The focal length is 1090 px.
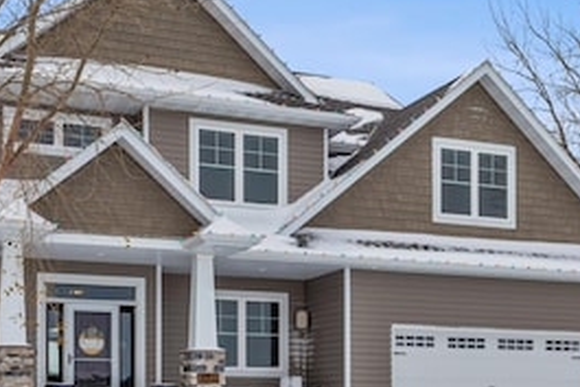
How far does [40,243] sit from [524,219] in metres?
9.72

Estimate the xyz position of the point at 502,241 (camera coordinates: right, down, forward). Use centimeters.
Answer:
(410, 94, 2114)

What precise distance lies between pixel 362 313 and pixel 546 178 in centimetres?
522

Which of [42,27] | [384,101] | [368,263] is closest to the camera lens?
[42,27]

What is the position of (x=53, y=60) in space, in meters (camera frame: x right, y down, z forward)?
(-3.99, -2.24, 18.41)

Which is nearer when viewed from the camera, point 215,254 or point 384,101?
point 215,254

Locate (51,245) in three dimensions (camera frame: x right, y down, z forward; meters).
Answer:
(-3.72, 0.82, 16.81)

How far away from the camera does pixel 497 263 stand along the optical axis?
20.0 metres

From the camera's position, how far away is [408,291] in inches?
776

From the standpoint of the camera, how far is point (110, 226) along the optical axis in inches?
667

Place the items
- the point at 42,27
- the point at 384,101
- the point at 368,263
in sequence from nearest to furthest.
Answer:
the point at 42,27 < the point at 368,263 < the point at 384,101

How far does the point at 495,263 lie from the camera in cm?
1997

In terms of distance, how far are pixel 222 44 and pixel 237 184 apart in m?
2.71

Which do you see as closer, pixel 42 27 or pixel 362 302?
pixel 42 27

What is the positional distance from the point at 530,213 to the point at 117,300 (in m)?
8.39

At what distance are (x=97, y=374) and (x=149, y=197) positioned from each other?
3479mm

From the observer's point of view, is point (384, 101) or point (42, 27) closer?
point (42, 27)

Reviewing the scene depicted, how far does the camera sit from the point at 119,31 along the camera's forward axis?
19.9 m

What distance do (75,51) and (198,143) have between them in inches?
108

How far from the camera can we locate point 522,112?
2133 centimetres

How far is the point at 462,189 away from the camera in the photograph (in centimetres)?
2117

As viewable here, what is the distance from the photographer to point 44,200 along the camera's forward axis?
55.3 feet

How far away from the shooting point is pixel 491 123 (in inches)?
846
